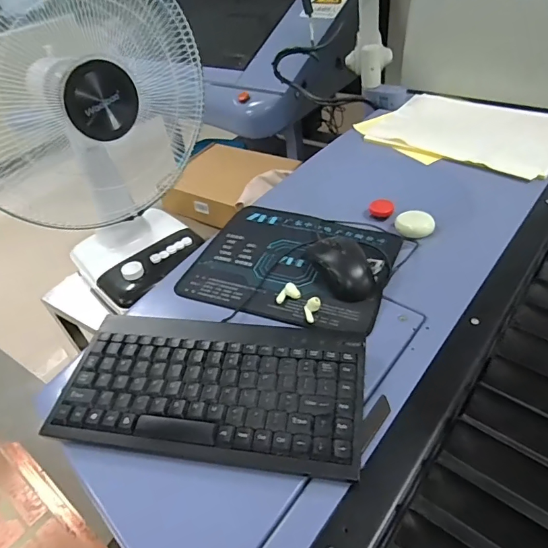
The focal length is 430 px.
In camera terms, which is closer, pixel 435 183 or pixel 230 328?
pixel 230 328

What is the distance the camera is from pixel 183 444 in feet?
1.261

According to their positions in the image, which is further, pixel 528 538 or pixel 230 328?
pixel 230 328

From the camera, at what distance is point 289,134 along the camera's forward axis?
69.65 inches

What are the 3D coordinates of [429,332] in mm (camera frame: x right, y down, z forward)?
(167, 63, 463)

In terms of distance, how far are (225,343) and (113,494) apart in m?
0.165

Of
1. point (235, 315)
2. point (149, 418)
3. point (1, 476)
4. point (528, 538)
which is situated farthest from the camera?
point (1, 476)

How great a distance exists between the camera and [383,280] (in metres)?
0.512

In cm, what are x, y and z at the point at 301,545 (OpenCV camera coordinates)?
(2.1, 20.9, 33.2)

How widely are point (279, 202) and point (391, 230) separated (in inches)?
8.72

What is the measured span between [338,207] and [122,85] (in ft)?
1.409

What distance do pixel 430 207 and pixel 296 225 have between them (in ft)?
0.688

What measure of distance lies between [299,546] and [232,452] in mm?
90

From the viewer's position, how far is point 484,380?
43.5 cm

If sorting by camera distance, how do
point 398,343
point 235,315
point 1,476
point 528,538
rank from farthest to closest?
point 1,476 > point 235,315 > point 398,343 > point 528,538

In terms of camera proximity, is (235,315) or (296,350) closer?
(296,350)

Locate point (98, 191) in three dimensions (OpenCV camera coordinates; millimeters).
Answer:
(-374, -176, 919)

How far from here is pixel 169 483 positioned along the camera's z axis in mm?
369

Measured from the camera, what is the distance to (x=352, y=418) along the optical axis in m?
0.379

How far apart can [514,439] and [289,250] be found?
0.333 m

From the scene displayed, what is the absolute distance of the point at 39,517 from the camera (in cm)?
59.0

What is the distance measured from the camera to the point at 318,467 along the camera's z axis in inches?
14.17

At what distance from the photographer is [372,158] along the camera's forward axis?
764 millimetres
